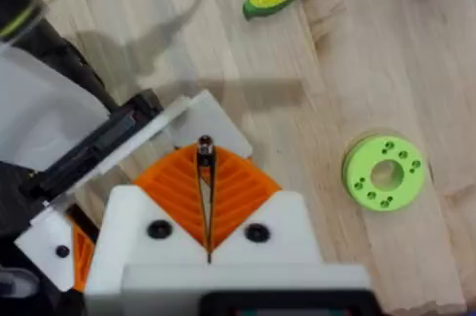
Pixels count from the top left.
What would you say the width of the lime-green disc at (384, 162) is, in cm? Around 9.0 centimetres, I'd say.
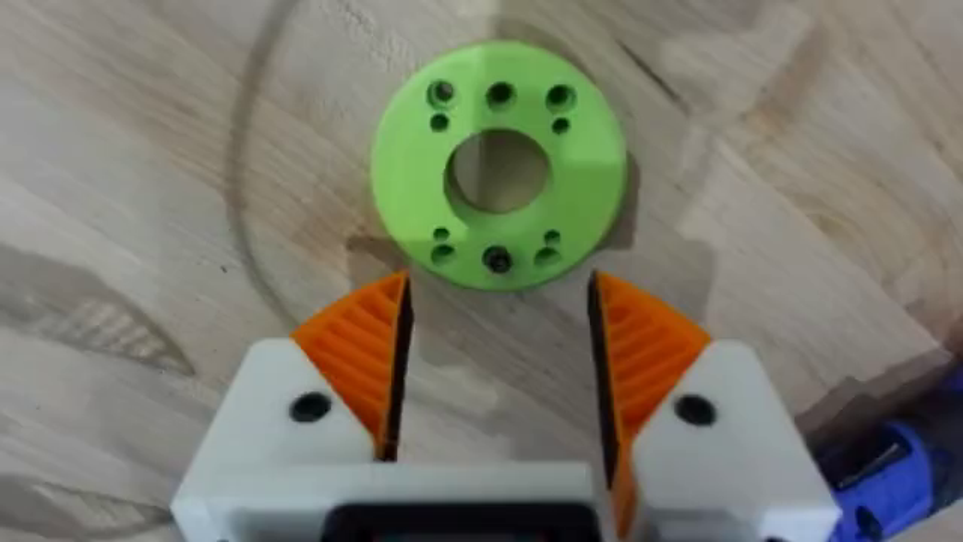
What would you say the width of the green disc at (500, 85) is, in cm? Around 8.6 centimetres, I'd say.
